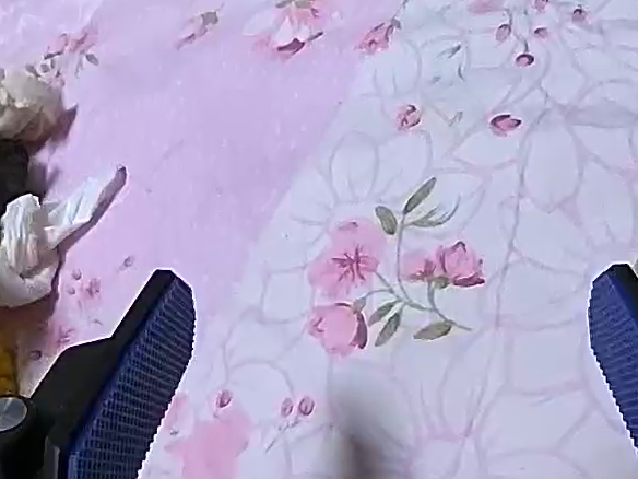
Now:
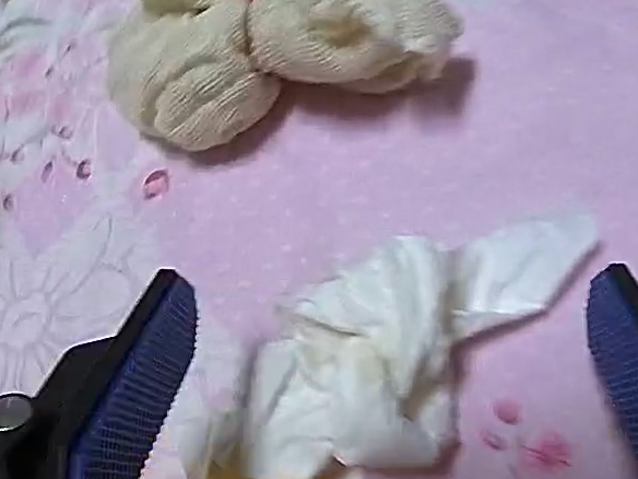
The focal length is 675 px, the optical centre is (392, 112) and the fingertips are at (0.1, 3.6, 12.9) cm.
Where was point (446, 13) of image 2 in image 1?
[46, 85]
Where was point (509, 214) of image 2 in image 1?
[78, 182]
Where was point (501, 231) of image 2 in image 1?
[75, 190]
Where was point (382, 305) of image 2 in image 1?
[9, 231]
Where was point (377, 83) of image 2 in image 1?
[27, 135]
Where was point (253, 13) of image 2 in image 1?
out of view
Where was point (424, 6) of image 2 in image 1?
[28, 82]
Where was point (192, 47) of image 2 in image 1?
out of view
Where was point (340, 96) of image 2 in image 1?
[19, 149]
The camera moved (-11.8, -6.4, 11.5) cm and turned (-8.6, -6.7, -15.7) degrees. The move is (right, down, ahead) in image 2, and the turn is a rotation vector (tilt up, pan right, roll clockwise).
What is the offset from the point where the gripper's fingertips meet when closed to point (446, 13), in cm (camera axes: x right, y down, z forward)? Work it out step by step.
In image 1: (46, 85)
Lens distortion: too large to triangulate
Depth by eye ≈ 15.3 cm
Right of the camera = (x − centre x) × depth / focal length = (446 − 392) × 15.3 / 675 = 1.2 cm
Down from the camera = (y − centre y) × depth / focal length = (13 − 112) × 15.3 / 675 = -2.2 cm
Offset = (right, down, depth) − fingertips = (1.2, -2.2, 15.3) − (0.1, 3.6, 12.9) = (1.1, -5.8, 2.4) cm
Between the fingers? no
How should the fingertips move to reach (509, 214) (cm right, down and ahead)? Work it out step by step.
In image 1: (78, 182)
Lens distortion: too large to triangulate
Depth by eye ≈ 14.7 cm
Right of the camera = (x − centre x) × depth / focal length = (509 − 392) × 14.7 / 675 = 2.5 cm
Down from the camera = (y − centre y) × depth / focal length = (214 − 112) × 14.7 / 675 = 2.2 cm
Offset = (right, down, depth) − fingertips = (2.5, 2.2, 14.7) − (0.1, 3.6, 12.9) = (2.4, -1.4, 1.8) cm
Between the fingers? no
